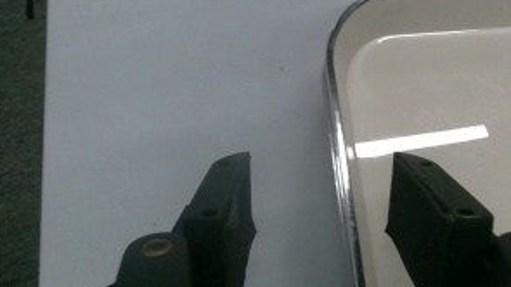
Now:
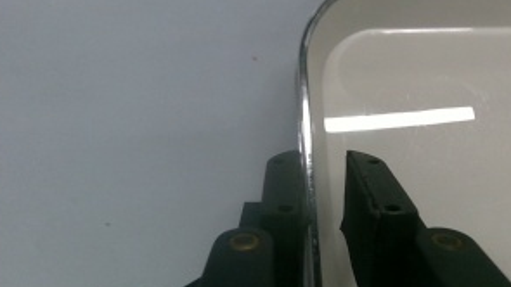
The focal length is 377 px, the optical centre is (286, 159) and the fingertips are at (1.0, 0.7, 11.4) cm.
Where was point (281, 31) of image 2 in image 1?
[303, 43]
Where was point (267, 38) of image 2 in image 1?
[291, 50]
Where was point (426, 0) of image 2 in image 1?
[441, 5]
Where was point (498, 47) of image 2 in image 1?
[509, 45]
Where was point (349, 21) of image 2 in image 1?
[367, 29]
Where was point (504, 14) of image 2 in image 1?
out of view
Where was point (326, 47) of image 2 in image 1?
[348, 54]
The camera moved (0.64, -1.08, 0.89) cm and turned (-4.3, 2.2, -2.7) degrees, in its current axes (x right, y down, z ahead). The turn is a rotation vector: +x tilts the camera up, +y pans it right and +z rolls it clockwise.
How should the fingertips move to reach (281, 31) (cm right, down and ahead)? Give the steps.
In image 1: (303, 43)
Lens distortion: small
Without the rotation = (303, 43) rotated by (4.3, -2.2, 2.7) degrees = (295, 12)
Disparity in y = 12 - 31 = -19 px
Pixels from centre = 12 - 159 = -147 px
Depth = (focal length × move down - pixels from centre × move ahead) / disparity = (377 × (-1.08) - (-147) × 0.89) / (-19) = (-407.16 - (-130.83)) / (-19) = -276.33 / (-19) = 14.5 cm
Right of the camera = (x - centre x) × depth / focal length = (281 - 286) × 14.5 / 377 = -0.2 cm
Down from the camera = (y - centre y) × depth / focal length = (31 - 159) × 14.5 / 377 = -4.9 cm
Offset = (right, down, depth) - fingertips = (-0.2, -4.9, 14.5) - (1.0, 0.7, 11.4) = (-1.2, -5.6, 3.1) cm
Between the fingers? no
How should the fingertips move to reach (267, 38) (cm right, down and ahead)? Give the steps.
In image 1: (291, 50)
Lens distortion: small
Without the rotation = (291, 50) rotated by (4.3, -2.2, 2.7) degrees = (282, 19)
Disparity in y = 19 - 38 = -19 px
Pixels from centre = 19 - 159 = -140 px
Depth = (focal length × move down - pixels from centre × move ahead) / disparity = (377 × (-1.08) - (-140) × 0.89) / (-19) = (-407.16 - (-124.6)) / (-19) = -282.56 / (-19) = 14.9 cm
Right of the camera = (x - centre x) × depth / focal length = (267 - 286) × 14.9 / 377 = -0.8 cm
Down from the camera = (y - centre y) × depth / focal length = (38 - 159) × 14.9 / 377 = -4.8 cm
Offset = (right, down, depth) - fingertips = (-0.8, -4.8, 14.9) - (1.0, 0.7, 11.4) = (-1.8, -5.5, 3.5) cm
Between the fingers? no
